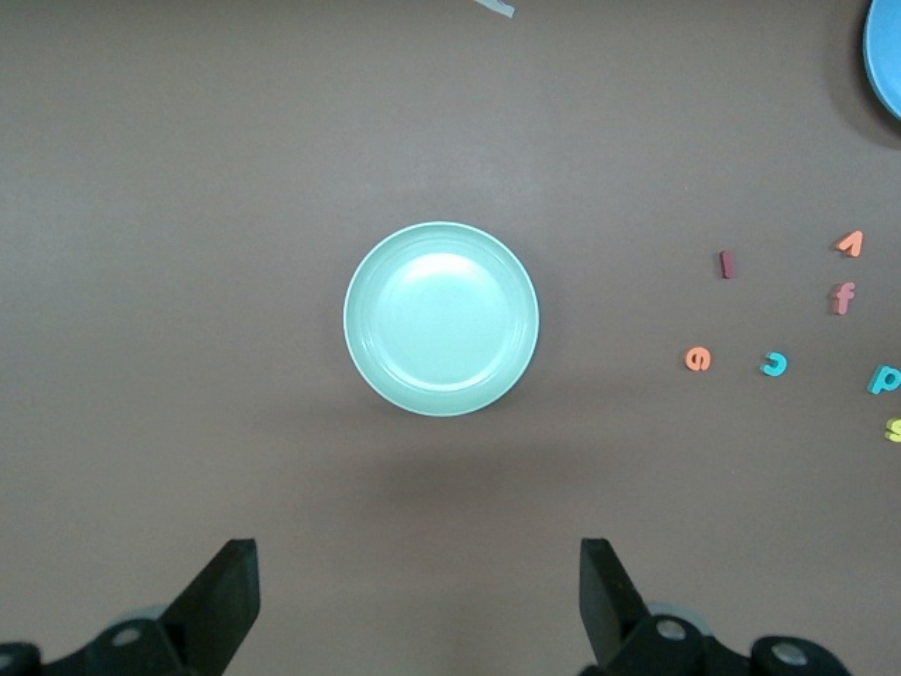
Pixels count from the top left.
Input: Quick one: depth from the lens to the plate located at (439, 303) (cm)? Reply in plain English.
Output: It's roughly 57.3cm from the lens.
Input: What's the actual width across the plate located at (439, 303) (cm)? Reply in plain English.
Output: 19.9cm
